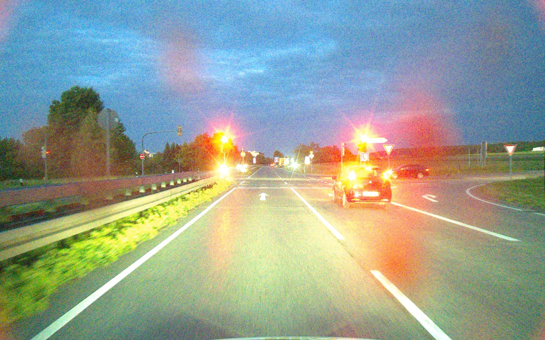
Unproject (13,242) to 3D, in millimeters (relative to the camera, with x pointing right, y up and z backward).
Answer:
(-3067, -840, -5334)

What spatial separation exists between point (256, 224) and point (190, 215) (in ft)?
9.46

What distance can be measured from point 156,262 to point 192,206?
825cm

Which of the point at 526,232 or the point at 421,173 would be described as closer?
the point at 526,232

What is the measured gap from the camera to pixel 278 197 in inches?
811

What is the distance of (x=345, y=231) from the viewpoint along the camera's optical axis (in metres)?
10.4

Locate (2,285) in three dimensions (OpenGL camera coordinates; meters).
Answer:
(-2.97, -1.22, -4.96)

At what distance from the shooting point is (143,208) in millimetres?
10781

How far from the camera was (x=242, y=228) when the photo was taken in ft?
35.7

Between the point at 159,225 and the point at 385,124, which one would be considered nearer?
the point at 159,225

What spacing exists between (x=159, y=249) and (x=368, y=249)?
373cm

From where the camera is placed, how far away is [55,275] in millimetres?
5343

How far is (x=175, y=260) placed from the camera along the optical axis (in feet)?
23.7

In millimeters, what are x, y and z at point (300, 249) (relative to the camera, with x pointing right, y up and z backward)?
(426, -1418, -8240)

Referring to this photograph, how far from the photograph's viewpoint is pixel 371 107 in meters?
34.7

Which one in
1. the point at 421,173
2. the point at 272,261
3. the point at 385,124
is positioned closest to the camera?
the point at 272,261

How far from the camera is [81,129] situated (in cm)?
5343

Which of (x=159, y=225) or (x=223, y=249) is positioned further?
(x=159, y=225)

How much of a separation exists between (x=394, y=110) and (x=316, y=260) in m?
29.4

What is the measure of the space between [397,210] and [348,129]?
65.5 feet

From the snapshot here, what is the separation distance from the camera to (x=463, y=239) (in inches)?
372

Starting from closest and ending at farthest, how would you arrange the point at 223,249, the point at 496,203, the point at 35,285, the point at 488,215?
the point at 35,285 < the point at 223,249 < the point at 488,215 < the point at 496,203

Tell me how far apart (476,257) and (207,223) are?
659cm
